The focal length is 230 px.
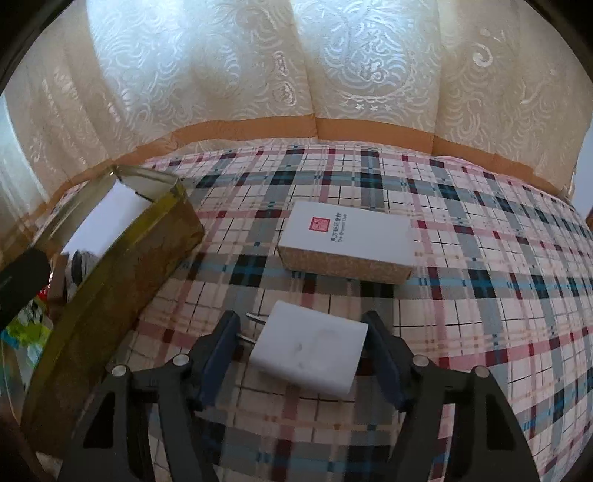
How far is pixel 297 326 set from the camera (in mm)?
101

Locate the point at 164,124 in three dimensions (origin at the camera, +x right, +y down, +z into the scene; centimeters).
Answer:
(-19.9, -19.4, 25.3)

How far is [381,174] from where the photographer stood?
206mm

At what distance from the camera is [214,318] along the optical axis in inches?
5.06

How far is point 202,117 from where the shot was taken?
254mm

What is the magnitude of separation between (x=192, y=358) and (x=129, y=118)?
0.350 metres

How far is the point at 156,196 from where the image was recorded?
7.47 inches

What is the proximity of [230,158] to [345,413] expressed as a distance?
0.275 meters

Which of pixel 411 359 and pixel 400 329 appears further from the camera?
pixel 400 329

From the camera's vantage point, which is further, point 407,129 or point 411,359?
point 407,129

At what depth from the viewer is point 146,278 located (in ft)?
0.426

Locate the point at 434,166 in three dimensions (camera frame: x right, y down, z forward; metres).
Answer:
(0.156, -0.102, 0.216)

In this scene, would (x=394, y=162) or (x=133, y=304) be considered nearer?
(x=133, y=304)

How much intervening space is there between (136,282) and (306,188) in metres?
0.157

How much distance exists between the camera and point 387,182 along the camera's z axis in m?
0.198

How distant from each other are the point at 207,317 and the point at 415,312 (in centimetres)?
12.6

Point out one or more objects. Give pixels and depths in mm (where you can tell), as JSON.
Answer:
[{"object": "plaid cloth", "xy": [500, 296]}, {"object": "white plug adapter", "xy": [311, 348], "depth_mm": 94}]

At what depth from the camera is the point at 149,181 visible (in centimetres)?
18.0
